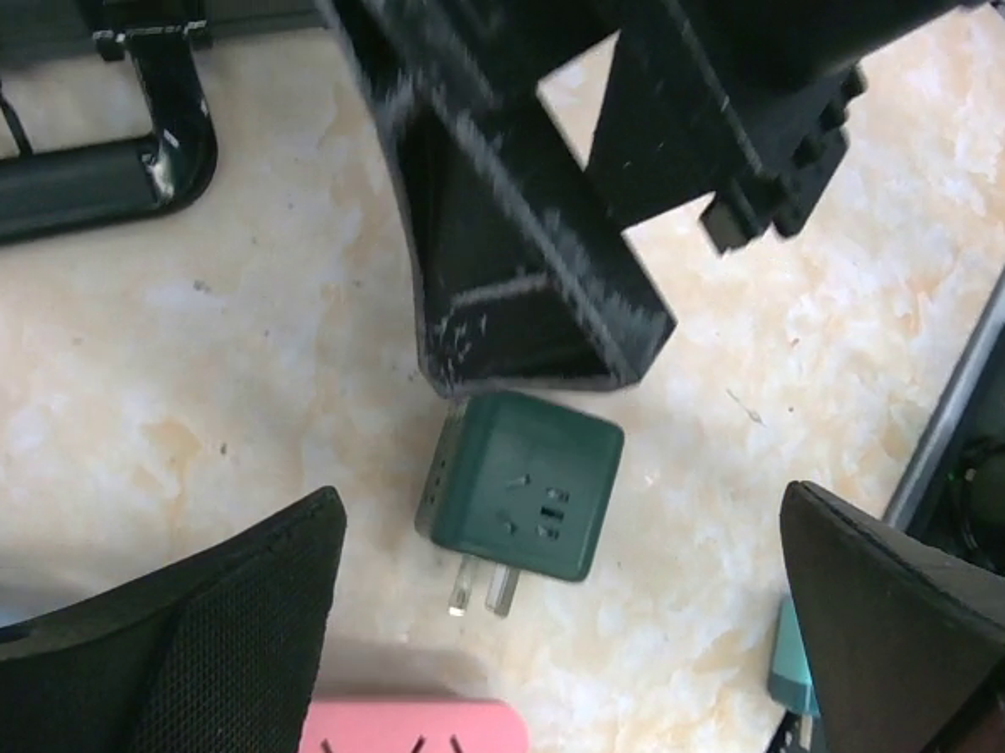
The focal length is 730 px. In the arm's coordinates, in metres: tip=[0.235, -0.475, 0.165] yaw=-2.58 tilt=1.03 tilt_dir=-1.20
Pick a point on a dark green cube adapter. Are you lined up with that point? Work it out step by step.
Dark green cube adapter: at (527, 456)
Where the gripper would land if lowered vertically: (484, 502)
Error right in the image: about 0.014 m
Error up in the image: about 0.015 m
Image right, in the arm's axes = (cos(yaw), sin(yaw)) = (cos(-2.58), sin(-2.58)) = (-0.846, -0.533)
Image up, in the arm's axes = (-sin(yaw), cos(yaw)) = (0.533, -0.846)
Move = error right * image right + error up * image up = 0.014 * (-0.846, -0.533) + 0.015 * (0.533, -0.846) = (-0.004, -0.020) m
New position = tip + move = (0.235, -0.475) + (-0.004, -0.020) = (0.231, -0.495) m
Distance to move = sqrt((-0.004)^2 + (-0.020)^2) = 0.02040 m
Lined up (within 0.02 m)? 0.02040 >= 0.02, so no
